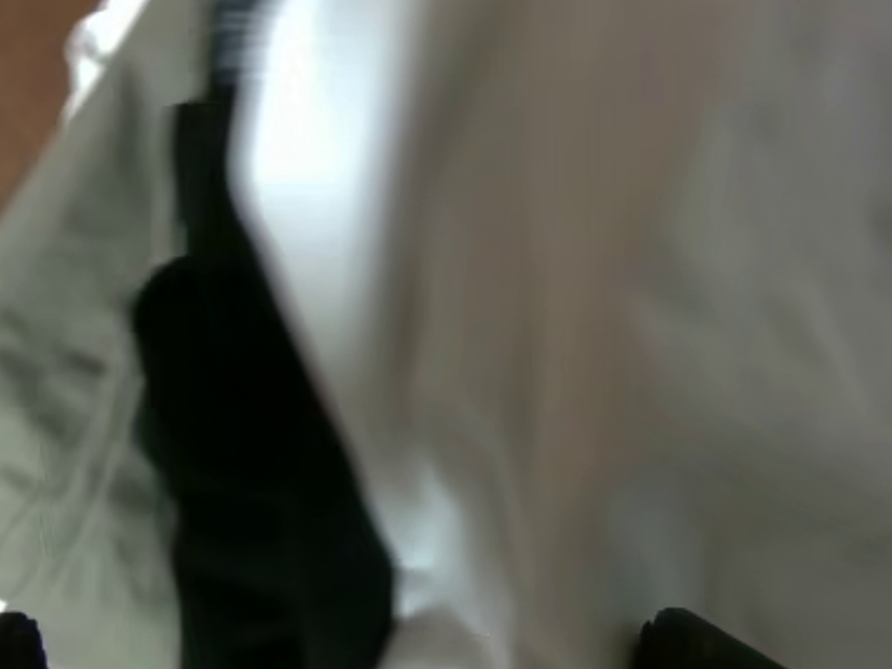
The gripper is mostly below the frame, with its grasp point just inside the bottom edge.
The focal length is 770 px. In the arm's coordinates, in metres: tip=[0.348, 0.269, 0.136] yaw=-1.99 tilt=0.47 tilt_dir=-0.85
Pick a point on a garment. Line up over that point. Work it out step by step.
Garment: pixel (1, 495)
Spot straight below the gripper: (294, 566)
Error right in the image ≈ -0.057 m
Error up in the image ≈ 0.006 m
Image right, in the arm's axes = (cos(yaw), sin(yaw)) = (cos(-1.99), sin(-1.99)) = (-0.407, -0.913)
Image up, in the arm's axes = (-sin(yaw), cos(yaw)) = (0.913, -0.407)
Move = error right · image right + error up · image up = -0.057 · (-0.407, -0.913) + 0.006 · (0.913, -0.407) = (0.029, 0.050) m
Goal = tip + move = (0.348, 0.269) + (0.029, 0.050) = (0.377, 0.319) m
Length of the move = √(0.029² + 0.050²) = 0.058 m
Lined up already (within 0.02 m)? 0.058 ≥ 0.02, so no
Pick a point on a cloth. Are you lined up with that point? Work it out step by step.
Cloth: pixel (278, 557)
Spot straight below the gripper: (294, 566)
Error right in the image ≈ -0.003 m
Error up in the image ≈ 0.001 m
Image right, in the arm's axes = (cos(yaw), sin(yaw)) = (cos(-1.99), sin(-1.99)) = (-0.407, -0.913)
Image up, in the arm's axes = (-sin(yaw), cos(yaw)) = (0.913, -0.407)
Move = error right · image right + error up · image up = -0.003 · (-0.407, -0.913) + 0.001 · (0.913, -0.407) = (0.002, 0.002) m
Goal = tip + move = (0.348, 0.269) + (0.002, 0.002) = (0.350, 0.271) m
Length of the move = √(0.002² + 0.002²) = 0.003 m
Lined up (within 0.02 m)? 0.003 < 0.02, so yes
